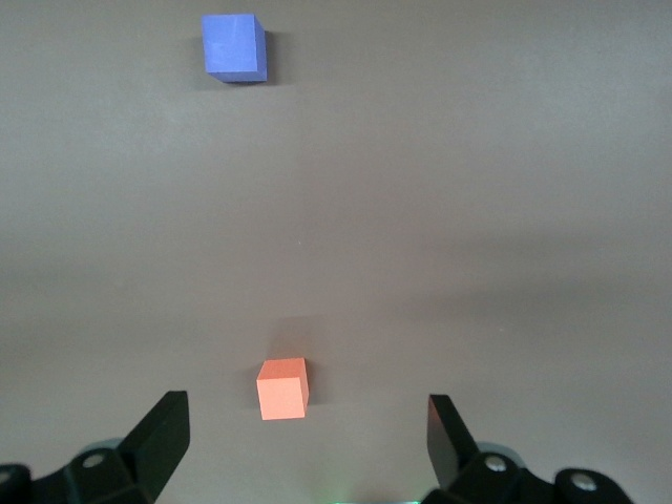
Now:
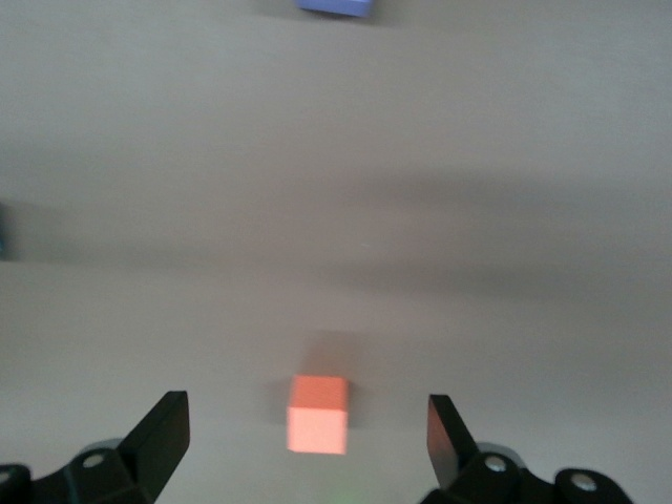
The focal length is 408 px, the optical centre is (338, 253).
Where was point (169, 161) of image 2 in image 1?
[146, 199]
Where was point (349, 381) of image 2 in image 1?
[307, 360]
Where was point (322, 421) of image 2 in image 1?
[283, 389]
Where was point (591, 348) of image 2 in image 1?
[500, 306]
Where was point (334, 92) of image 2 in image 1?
[255, 134]
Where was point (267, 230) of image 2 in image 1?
[223, 241]
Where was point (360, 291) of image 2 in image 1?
[301, 281]
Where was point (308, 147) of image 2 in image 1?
[243, 175]
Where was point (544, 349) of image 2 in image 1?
[461, 312]
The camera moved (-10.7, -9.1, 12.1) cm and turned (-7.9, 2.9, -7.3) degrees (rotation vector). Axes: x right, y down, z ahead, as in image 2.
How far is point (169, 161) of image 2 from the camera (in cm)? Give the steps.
In image 1: (146, 199)
Lens distortion: small
With the camera's turn undone = (146, 199) rotated by (7.9, -2.9, 7.3) degrees = (126, 111)
Parallax in y = 111 - 161 = -50 px
Pixels from centre = 111 - 253 = -142 px
Depth = (focal length * move down - pixels from centre * move ahead) / parallax = (408 * (-9.1) - (-142) * 12.1) / (-50) = (-3712.8 - (-1718.2)) / (-50) = -1994.6 / (-50) = 39.9 cm
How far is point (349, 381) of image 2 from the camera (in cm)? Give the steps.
In image 1: (307, 360)
Lens distortion: small
With the camera's turn undone = (307, 360) rotated by (7.9, -2.9, 7.3) degrees = (278, 296)
Parallax in y = 296 - 381 = -85 px
Pixels from centre = 296 - 253 = 43 px
Depth = (focal length * move down - pixels from centre * move ahead) / parallax = (408 * (-9.1) - 43 * 12.1) / (-85) = (-3712.8 - 520.3) / (-85) = -4233.1 / (-85) = 49.8 cm
